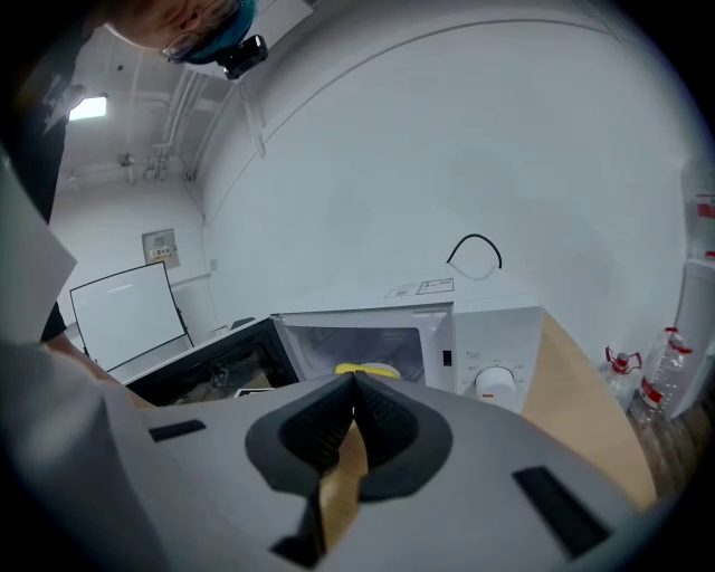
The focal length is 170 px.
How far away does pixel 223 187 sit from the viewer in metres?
1.291

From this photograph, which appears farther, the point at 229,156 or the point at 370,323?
the point at 229,156

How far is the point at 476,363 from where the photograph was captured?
126 millimetres

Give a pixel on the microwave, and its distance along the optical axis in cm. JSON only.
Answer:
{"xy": [482, 334], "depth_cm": 12.0}

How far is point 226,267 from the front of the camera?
5.113 ft

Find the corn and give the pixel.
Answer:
[365,370]

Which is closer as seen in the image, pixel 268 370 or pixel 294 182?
pixel 268 370

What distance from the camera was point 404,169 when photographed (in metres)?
0.586

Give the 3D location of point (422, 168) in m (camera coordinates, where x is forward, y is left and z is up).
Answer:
(0.554, -0.254, 0.456)

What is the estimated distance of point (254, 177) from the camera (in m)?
1.033

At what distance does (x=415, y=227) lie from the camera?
633mm

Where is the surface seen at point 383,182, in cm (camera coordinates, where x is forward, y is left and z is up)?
(64.1, -11.1, 43.3)

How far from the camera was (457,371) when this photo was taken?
13.7cm

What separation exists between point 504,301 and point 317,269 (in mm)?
891

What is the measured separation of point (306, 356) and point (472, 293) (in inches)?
13.77

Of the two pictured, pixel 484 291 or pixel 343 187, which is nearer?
pixel 484 291

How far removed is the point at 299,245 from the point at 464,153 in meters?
0.914

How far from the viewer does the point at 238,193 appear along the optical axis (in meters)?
1.178
